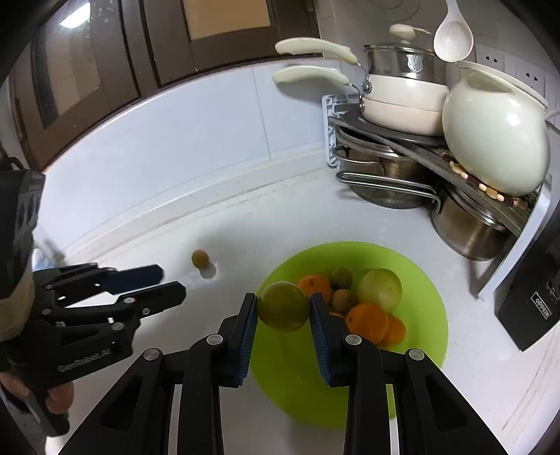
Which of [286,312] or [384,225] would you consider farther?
[384,225]

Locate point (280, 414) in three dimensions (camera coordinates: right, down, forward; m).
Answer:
(-0.003, 0.168, 0.158)

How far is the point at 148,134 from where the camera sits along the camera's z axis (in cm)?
29.6

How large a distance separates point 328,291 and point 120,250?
0.43m

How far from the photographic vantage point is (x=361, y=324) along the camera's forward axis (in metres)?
0.17

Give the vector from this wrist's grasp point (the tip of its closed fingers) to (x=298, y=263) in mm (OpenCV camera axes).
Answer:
(17, -8, 137)

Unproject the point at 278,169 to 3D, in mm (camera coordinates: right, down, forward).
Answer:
(-9, -146, 428)

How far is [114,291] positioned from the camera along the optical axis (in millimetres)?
133

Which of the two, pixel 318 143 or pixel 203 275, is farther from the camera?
pixel 318 143

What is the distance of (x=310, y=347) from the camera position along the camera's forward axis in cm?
20.1

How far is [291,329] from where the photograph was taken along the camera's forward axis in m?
0.11

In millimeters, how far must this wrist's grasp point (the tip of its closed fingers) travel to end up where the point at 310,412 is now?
118

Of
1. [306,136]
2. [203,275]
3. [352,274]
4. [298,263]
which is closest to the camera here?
[352,274]

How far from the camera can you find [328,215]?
1.147ft

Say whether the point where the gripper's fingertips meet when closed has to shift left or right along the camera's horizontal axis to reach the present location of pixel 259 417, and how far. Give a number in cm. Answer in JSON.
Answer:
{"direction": "left", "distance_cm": 2.4}

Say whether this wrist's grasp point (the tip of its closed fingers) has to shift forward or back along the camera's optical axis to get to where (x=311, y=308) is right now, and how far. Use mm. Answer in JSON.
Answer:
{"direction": "back", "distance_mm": 21}

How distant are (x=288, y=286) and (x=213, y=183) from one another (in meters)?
0.35

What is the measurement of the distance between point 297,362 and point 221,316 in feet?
0.36

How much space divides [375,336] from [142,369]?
0.556ft

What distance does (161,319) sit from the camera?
0.25 metres

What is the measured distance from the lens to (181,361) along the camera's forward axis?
6.8 cm

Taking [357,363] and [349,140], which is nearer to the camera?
[357,363]

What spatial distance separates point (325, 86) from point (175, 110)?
29.1 centimetres

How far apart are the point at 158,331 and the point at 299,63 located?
0.50 m

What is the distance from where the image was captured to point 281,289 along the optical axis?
0.11 meters

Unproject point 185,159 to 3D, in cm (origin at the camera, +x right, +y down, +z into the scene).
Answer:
(-18.4, -15.1, 35.7)

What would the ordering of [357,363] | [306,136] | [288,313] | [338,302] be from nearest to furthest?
1. [357,363]
2. [288,313]
3. [338,302]
4. [306,136]
